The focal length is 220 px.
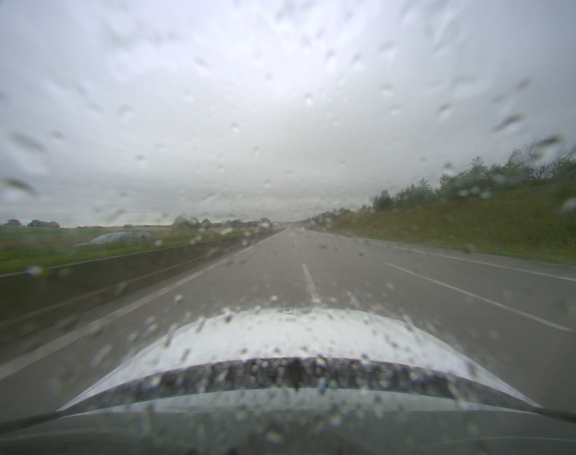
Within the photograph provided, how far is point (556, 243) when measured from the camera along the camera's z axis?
11.7 metres

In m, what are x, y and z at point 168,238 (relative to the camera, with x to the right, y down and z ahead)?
(-6.79, 0.67, 11.85)

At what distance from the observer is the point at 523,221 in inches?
624

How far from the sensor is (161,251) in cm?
683

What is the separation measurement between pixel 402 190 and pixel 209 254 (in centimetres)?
5340

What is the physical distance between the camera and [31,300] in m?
3.33

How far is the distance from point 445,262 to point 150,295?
33.7 feet

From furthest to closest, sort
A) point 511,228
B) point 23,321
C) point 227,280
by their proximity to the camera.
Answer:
point 511,228, point 227,280, point 23,321

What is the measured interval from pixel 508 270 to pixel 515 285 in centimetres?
239

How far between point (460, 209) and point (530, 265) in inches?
810

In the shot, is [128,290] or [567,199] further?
[567,199]

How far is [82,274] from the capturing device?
4.12m

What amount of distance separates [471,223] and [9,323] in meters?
27.2

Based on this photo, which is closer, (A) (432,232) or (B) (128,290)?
(B) (128,290)

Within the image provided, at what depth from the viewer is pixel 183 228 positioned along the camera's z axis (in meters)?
72.8

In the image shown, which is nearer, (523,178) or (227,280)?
(227,280)

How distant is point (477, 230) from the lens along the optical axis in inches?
699

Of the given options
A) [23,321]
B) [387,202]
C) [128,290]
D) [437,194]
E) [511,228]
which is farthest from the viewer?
[387,202]

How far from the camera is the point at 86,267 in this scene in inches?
168

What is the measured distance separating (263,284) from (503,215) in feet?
74.0

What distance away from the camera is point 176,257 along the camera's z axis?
746 cm

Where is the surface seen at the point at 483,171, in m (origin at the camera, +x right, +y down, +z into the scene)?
(23.42, -6.58, 26.32)

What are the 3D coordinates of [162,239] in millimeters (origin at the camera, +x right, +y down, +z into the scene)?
(-6643, 667, 11053)
